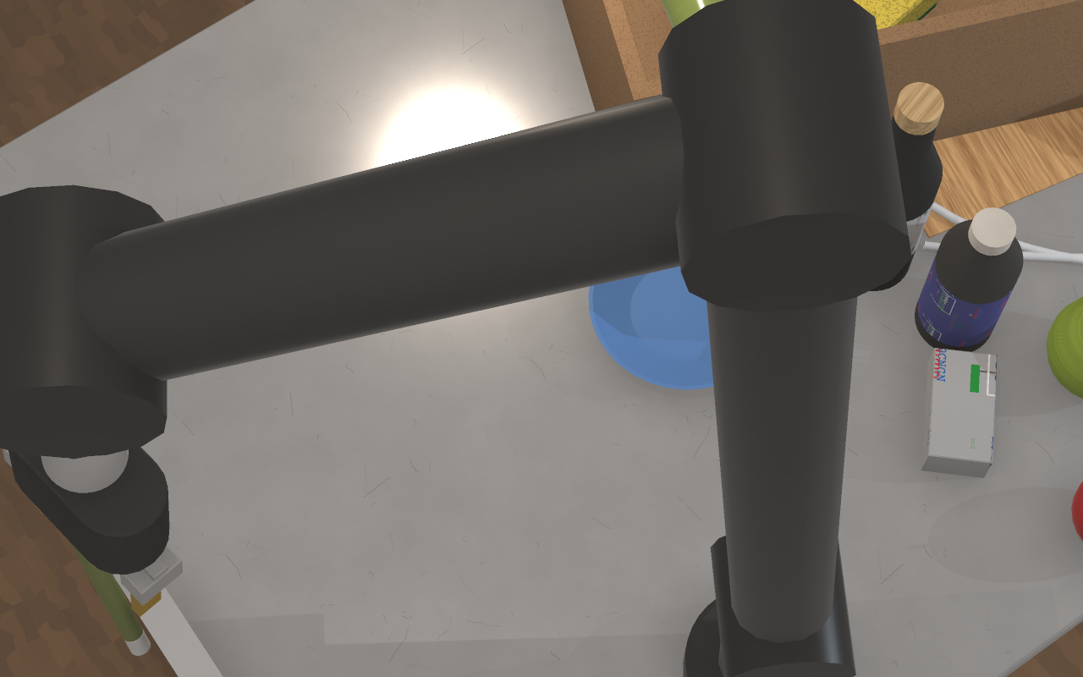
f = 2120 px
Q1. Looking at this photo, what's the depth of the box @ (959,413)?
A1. That's 151cm.

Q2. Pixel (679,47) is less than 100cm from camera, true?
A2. Yes.

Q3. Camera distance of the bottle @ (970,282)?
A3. The camera is 146cm from the bottle @ (970,282).

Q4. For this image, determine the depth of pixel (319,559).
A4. 150cm, roughly.

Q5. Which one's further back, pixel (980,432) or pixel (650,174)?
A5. I'd go with pixel (980,432).

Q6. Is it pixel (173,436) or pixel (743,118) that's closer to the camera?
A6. Pixel (743,118).

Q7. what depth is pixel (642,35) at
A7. Somewhere near 166cm.

